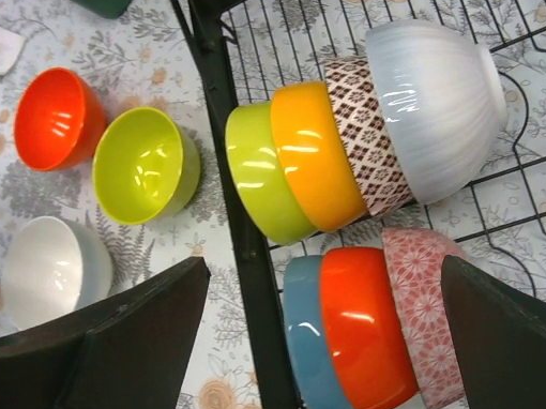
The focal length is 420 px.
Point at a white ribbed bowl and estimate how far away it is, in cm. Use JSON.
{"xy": [437, 81], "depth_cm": 22.2}
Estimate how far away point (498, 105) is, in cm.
24.2
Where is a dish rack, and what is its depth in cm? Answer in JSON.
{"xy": [263, 19], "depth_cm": 41.6}
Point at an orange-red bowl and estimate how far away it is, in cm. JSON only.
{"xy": [61, 116], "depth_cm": 46.8}
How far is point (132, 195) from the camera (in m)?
0.429
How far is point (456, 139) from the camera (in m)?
0.229
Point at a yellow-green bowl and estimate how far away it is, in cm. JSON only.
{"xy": [147, 162], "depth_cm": 43.8}
